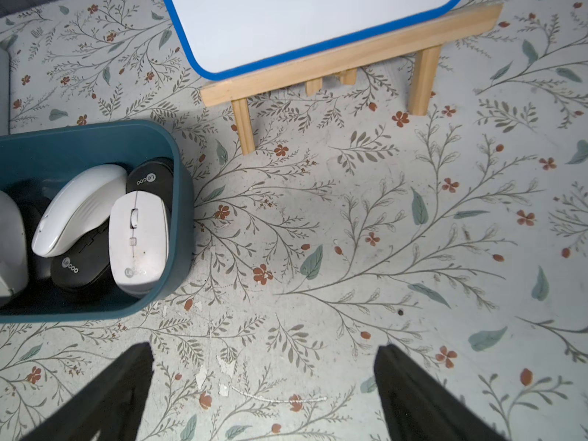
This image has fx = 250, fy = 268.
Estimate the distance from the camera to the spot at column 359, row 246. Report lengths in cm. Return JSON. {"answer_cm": 24.4}
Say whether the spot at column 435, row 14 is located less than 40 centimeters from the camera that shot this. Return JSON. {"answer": true}
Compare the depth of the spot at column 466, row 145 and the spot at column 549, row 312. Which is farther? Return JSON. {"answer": "spot at column 466, row 145"}
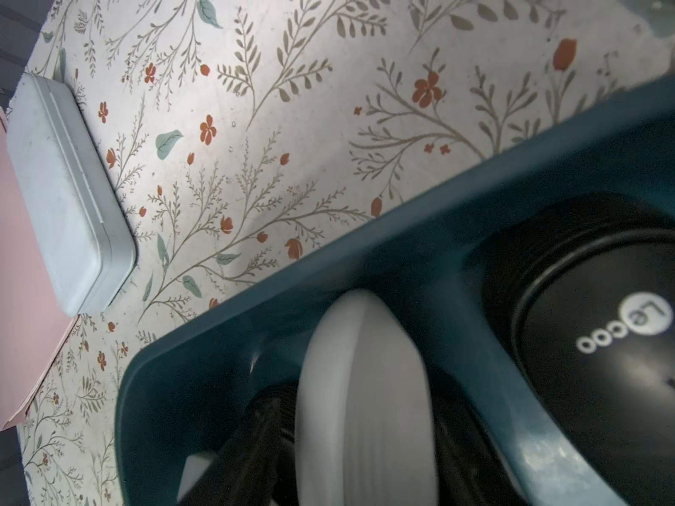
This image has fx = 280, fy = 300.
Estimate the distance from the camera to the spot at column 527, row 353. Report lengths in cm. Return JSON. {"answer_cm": 8.1}
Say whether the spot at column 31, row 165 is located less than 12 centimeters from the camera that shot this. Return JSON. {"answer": false}
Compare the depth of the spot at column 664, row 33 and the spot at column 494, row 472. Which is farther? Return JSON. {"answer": "spot at column 664, row 33"}
